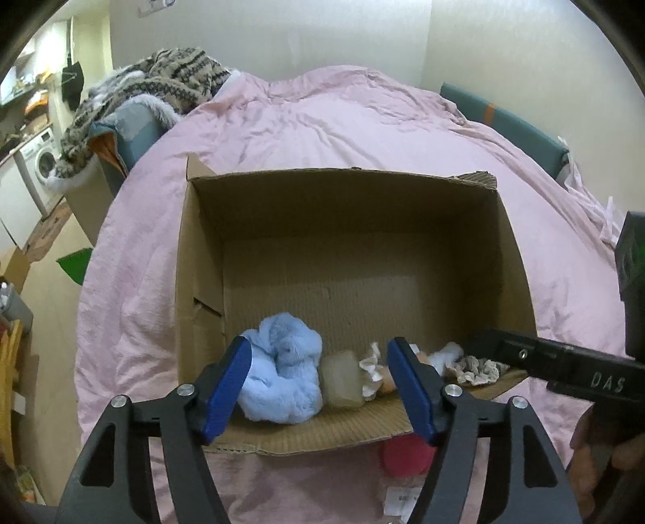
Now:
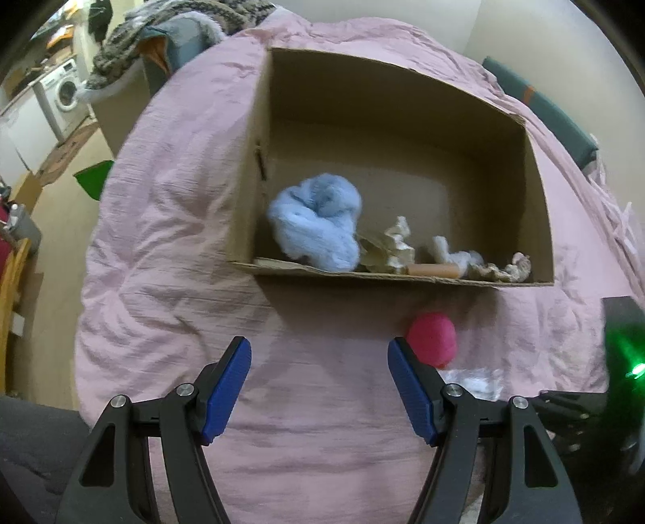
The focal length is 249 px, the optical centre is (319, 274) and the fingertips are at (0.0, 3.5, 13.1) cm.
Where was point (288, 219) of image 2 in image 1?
[246, 388]
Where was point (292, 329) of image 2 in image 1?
[272, 464]
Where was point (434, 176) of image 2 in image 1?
[398, 269]
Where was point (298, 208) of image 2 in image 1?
[255, 370]
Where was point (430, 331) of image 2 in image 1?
[404, 451]
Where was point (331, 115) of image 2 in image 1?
[280, 228]
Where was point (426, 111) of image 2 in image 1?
[378, 203]
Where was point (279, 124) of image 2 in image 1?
[227, 246]
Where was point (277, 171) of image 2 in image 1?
[232, 303]
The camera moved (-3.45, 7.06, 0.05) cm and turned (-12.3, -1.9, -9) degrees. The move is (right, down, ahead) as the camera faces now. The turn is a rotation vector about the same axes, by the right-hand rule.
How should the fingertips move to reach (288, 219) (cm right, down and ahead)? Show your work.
Match in image 1: (246, 388)
Lens distortion: too large to triangulate
Estimated depth ≈ 15.9 cm
Right of the camera = (x - centre x) * depth / focal length = (288 - 319) * 15.9 / 249 = -2.0 cm
Down from the camera = (y - centre y) * depth / focal length = (219 - 274) * 15.9 / 249 = -3.5 cm
From the fingertips = (right, down, depth) - fingertips = (-2.0, -3.5, 15.9) - (0.0, 3.5, 13.1) = (-2.0, -7.0, 2.8) cm
Would the fingertips close on that exact spot? no
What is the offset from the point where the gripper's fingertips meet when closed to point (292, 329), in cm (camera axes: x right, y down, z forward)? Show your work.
Match in image 1: (272, 464)
Lens distortion: too large to triangulate
Estimated depth ≈ 19.5 cm
Right of the camera = (x - centre x) * depth / focal length = (292 - 319) * 19.5 / 249 = -2.1 cm
Down from the camera = (y - centre y) * depth / focal length = (329 - 274) * 19.5 / 249 = 4.3 cm
From the fingertips = (right, down, depth) - fingertips = (-2.1, 4.3, 19.5) - (0.0, 3.5, 13.1) = (-2.1, 0.8, 6.4) cm
Would the fingertips close on that exact spot? no
